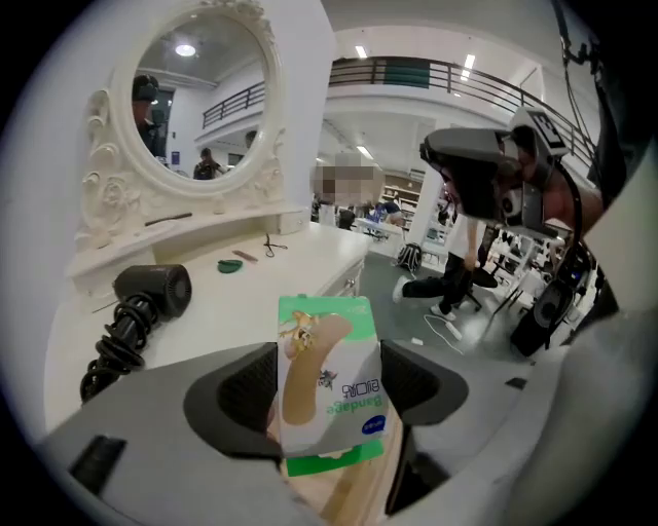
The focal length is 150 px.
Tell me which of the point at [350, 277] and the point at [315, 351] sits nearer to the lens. The point at [315, 351] is nearer.
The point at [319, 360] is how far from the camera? Somewhere near 99 mm.
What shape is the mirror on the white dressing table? Oval
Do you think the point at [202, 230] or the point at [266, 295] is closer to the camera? The point at [266, 295] is closer.
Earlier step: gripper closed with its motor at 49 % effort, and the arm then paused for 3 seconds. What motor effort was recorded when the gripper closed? The gripper closed at 49 % motor effort.
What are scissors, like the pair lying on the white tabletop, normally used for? Cutting things
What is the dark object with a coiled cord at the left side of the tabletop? A hair dryer
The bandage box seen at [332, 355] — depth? The depth is 101 mm.
